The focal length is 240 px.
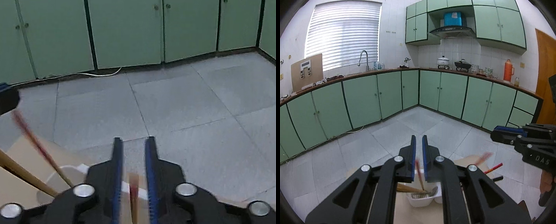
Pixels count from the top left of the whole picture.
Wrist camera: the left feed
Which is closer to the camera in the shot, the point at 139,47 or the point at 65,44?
the point at 65,44

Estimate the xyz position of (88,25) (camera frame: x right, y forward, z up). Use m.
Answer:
(-0.318, 1.438, 0.551)

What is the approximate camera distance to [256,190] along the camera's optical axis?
0.91m

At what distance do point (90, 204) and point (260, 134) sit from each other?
4.153 feet

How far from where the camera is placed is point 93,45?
5.046ft

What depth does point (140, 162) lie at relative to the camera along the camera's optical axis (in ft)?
3.58

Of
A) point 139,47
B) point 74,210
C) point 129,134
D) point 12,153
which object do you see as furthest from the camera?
point 139,47

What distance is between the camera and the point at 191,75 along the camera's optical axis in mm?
1642

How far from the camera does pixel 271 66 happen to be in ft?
5.51

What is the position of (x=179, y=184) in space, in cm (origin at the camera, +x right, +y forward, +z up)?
(1.7, 9.3, -2.9)

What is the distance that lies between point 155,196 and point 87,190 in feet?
0.08

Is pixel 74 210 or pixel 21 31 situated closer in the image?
pixel 74 210

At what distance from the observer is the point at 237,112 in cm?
130.4

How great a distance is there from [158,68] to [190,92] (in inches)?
14.74

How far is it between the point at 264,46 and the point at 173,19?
0.86m

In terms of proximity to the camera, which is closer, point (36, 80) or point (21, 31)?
point (21, 31)

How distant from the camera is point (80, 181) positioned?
29.0 cm

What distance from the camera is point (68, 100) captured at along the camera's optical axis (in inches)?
58.18

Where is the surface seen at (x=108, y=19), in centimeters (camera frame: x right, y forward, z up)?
(-18.9, 143.6, 58.7)

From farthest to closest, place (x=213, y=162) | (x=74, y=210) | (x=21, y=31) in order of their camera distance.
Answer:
(x=21, y=31), (x=213, y=162), (x=74, y=210)

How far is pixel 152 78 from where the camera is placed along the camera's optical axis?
1639mm

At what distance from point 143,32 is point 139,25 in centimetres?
5.6
